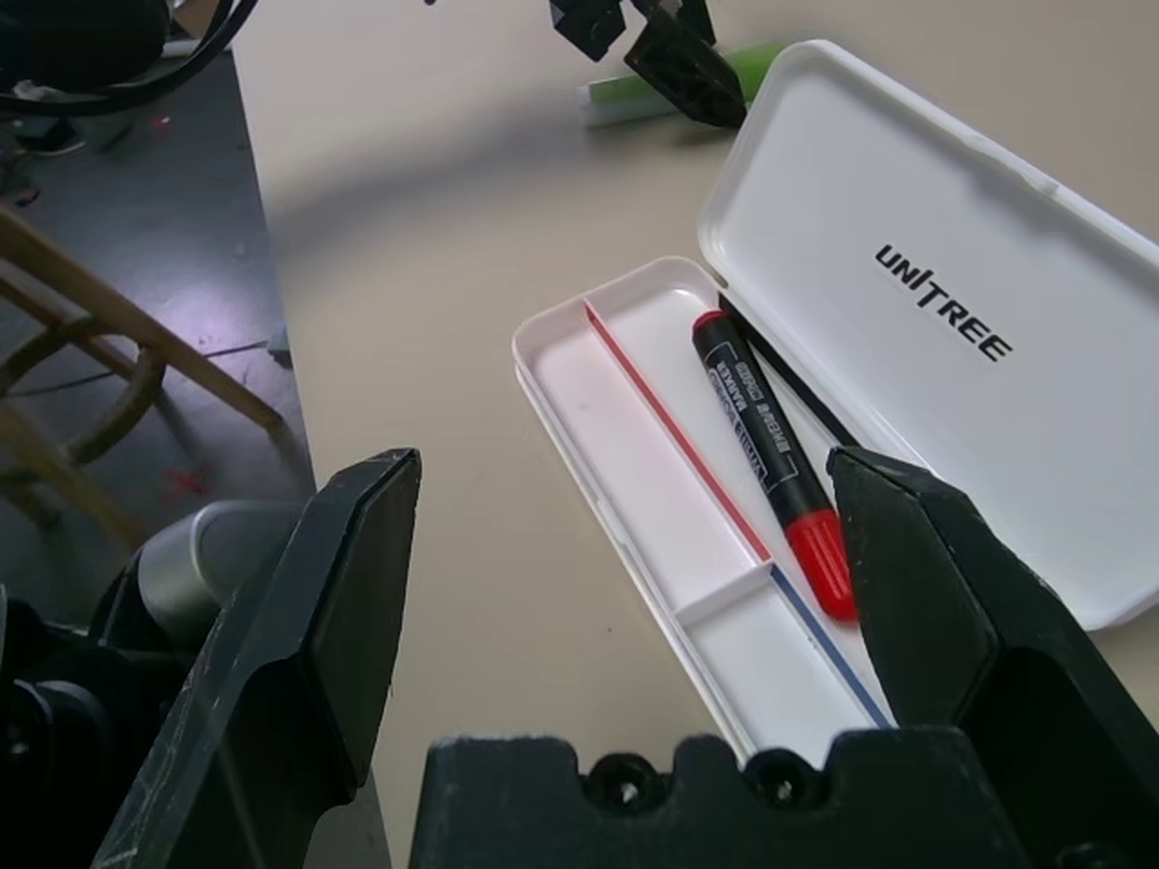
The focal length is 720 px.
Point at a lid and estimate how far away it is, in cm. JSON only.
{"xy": [967, 312], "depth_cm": 20.9}
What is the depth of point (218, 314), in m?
1.670
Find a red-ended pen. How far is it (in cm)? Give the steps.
Location: (803, 507)
Endpoints: (758, 477), (802, 455)
Span in pixels = √((802 - 758)² + (477 - 455)²) = 49 px
True span ≈ 1.6 cm
Depth = focal length · true span / span in pixels = 720 · 1.6 / 49 = 23.5 cm
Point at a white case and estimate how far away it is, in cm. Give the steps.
Location: (991, 361)
Endpoints: (609, 534), (1132, 233)
Span in pixels = √((1132 - 609)² + (534 - 233)²) = 603 px
True span ≈ 16.2 cm
Depth = focal length · true span / span in pixels = 720 · 16.2 / 603 = 19.3 cm
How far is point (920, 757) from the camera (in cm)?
6.0
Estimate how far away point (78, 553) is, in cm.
133.9
